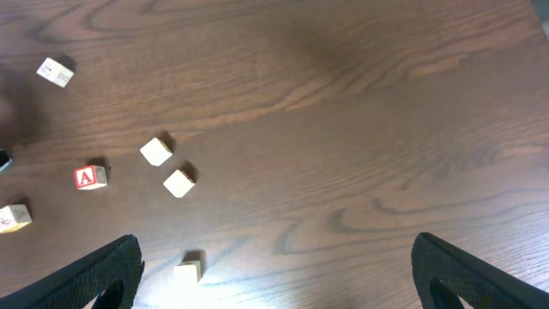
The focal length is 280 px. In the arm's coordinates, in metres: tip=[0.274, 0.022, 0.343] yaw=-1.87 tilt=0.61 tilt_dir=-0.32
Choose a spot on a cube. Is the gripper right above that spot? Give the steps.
Cube: at (90, 175)
Spot straight below the gripper: (269, 216)
Offset right in the image ≈ -0.271 m
Offset up in the image ≈ 0.058 m
Image right, in the arm's axes = (cos(yaw), sin(yaw)) = (cos(-1.87), sin(-1.87)) = (-0.295, -0.956)
Image up, in the arm's axes = (-sin(yaw), cos(yaw)) = (0.956, -0.295)
Move = offset right × image right + offset up × image up = -0.271 × (-0.295, -0.956) + 0.058 × (0.956, -0.295) = (0.135, 0.242) m
Goal = tip + move = (0.274, 0.022) + (0.135, 0.242) = (0.409, 0.264) m
Distance to move = √(0.135² + 0.242²) = 0.277 m
Lined up (within 0.02 m)? 0.277 ≥ 0.02, so no
